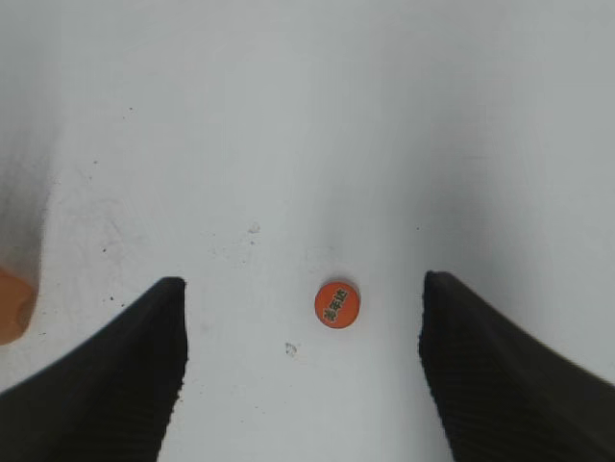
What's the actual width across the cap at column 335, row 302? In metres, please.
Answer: about 0.029m
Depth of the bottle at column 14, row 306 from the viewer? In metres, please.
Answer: about 0.322m
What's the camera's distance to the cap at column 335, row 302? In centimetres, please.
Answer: about 29.8cm
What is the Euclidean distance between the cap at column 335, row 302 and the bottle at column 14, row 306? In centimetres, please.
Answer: about 21.8cm
